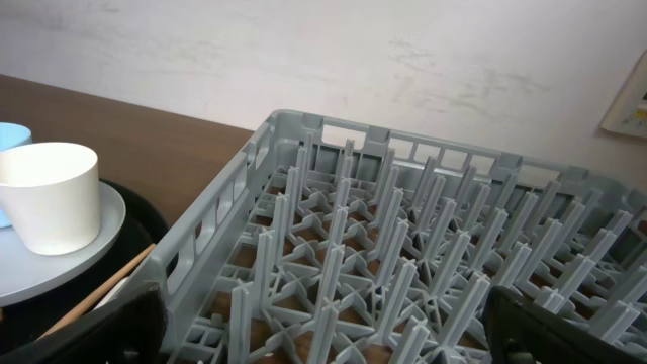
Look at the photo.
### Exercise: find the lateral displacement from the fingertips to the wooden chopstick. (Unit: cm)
left 18.4

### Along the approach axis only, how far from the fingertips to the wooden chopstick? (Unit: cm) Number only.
13.1

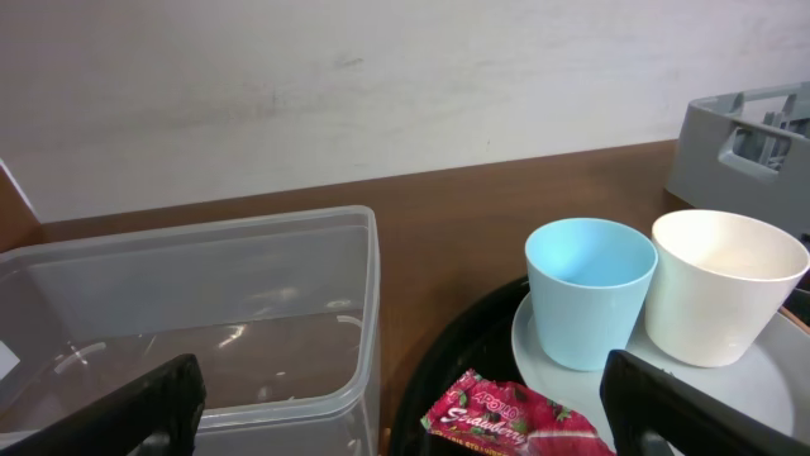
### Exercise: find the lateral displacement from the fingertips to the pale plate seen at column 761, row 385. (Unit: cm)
right 22.5

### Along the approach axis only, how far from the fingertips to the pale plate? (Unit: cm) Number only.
11.7

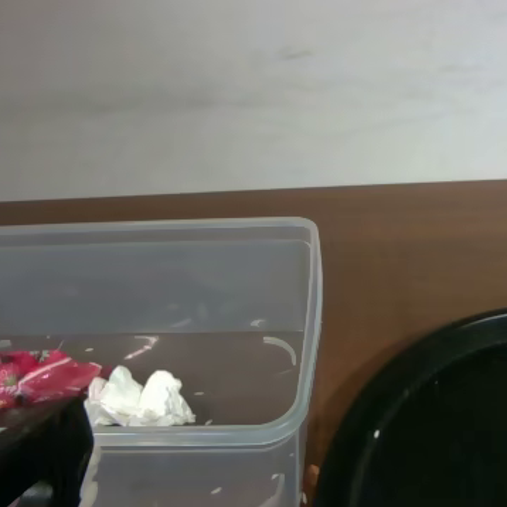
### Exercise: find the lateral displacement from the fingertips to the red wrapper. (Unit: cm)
left 21.9

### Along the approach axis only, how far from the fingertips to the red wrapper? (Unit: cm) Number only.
18.3

